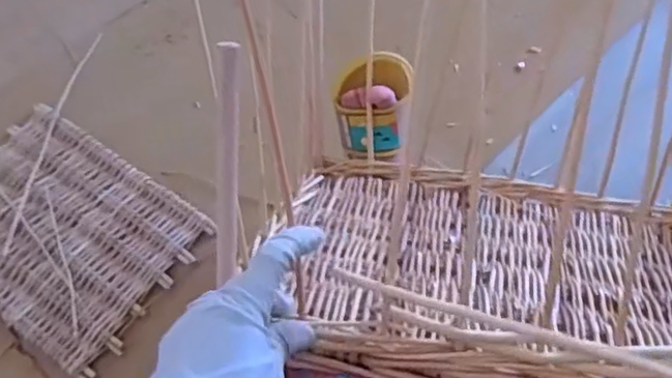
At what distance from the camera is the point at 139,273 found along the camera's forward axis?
876 millimetres

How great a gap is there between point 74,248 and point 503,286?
0.558 meters

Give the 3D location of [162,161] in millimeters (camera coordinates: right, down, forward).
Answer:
(-247, -41, 957)

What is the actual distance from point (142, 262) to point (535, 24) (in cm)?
70.9

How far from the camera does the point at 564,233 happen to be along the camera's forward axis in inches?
28.69

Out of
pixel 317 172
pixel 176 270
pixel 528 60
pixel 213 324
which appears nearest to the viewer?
pixel 213 324

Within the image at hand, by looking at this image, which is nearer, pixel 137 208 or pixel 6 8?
pixel 137 208

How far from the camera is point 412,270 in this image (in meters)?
0.633

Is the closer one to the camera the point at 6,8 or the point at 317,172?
the point at 317,172

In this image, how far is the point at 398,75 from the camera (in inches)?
31.27

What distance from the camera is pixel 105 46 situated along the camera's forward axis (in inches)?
40.57

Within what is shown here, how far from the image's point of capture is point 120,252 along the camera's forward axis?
0.887m

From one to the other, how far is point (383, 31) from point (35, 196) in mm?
562

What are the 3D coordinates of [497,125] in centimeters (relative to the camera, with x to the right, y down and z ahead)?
(23.8, -9.3, 96.3)

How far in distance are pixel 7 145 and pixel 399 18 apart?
61.2 cm

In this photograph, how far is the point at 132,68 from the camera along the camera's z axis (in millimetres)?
1009

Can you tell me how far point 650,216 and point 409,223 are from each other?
11.36 inches

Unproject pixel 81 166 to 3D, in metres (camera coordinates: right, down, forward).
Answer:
(-0.354, -0.033, 0.941)

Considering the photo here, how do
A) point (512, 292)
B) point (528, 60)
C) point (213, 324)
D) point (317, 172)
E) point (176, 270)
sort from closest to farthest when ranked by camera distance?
point (213, 324)
point (512, 292)
point (317, 172)
point (176, 270)
point (528, 60)

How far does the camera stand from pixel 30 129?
967 mm

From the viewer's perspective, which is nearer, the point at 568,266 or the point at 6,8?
the point at 568,266

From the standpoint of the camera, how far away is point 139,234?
901mm

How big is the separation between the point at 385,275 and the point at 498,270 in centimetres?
11.7
